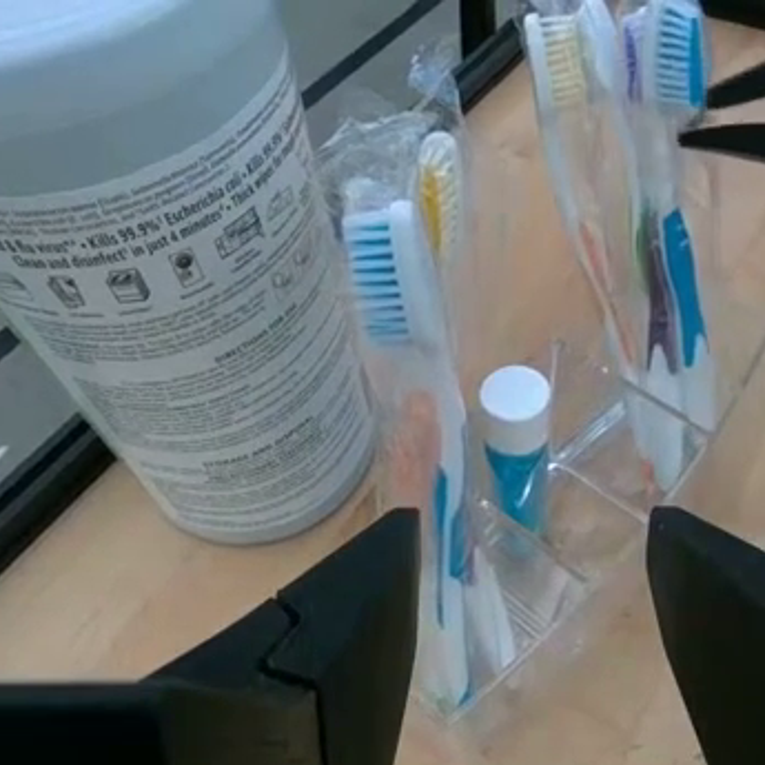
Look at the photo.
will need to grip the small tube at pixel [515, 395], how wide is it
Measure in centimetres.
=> Best guess: 2.0 centimetres.
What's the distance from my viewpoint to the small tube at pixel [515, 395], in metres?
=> That's 0.224 metres.
